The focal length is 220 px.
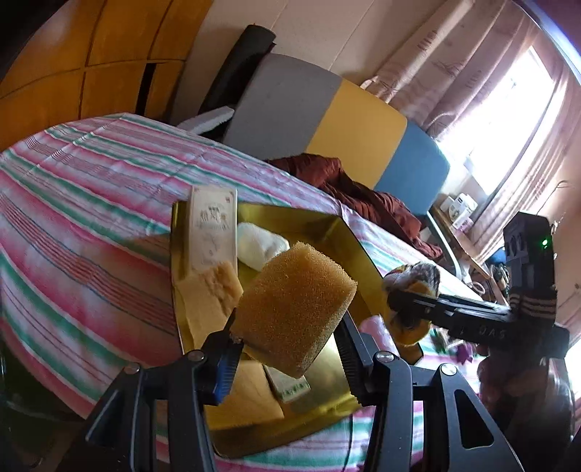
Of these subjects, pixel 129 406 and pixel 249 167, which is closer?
pixel 129 406

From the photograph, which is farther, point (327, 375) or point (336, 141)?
point (336, 141)

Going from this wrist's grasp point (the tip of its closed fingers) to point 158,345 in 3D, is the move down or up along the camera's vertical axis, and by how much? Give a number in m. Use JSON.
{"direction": "down", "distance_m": 0.054}

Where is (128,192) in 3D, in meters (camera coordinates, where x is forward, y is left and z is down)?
(0.284, 0.261, -0.101)

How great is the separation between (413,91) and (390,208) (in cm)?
80.5

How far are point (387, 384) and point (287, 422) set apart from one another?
0.173 m

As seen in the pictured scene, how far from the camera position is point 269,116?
861 millimetres

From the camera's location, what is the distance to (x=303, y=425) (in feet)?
0.536

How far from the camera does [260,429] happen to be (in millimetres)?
154

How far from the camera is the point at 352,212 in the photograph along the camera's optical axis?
56.0 centimetres

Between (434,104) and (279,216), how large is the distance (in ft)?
3.898

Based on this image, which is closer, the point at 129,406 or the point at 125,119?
the point at 129,406

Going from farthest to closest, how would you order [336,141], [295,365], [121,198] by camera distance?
[336,141] → [121,198] → [295,365]

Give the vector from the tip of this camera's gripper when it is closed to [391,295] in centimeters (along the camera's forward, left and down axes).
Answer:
(4.6, -8.8, 0.0)

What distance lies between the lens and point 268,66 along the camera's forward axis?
2.429 ft

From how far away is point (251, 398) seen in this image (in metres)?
0.151

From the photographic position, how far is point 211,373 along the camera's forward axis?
6.9cm

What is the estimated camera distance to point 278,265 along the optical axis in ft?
0.332

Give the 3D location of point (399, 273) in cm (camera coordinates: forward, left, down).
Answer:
(19.0, -10.3, 1.8)

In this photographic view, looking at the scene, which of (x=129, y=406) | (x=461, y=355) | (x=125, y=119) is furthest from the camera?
(x=125, y=119)

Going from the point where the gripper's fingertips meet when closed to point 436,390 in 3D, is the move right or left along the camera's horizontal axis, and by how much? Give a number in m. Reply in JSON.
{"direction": "right", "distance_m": 0.053}

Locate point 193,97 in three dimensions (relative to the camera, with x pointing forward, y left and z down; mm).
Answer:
(1006, 576, -941)

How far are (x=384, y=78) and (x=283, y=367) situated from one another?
1341 mm

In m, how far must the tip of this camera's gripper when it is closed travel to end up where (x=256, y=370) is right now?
0.081

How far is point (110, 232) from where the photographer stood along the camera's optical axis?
228 mm

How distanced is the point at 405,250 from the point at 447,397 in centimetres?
58.3

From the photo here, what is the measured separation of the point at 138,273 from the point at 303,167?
1.745ft
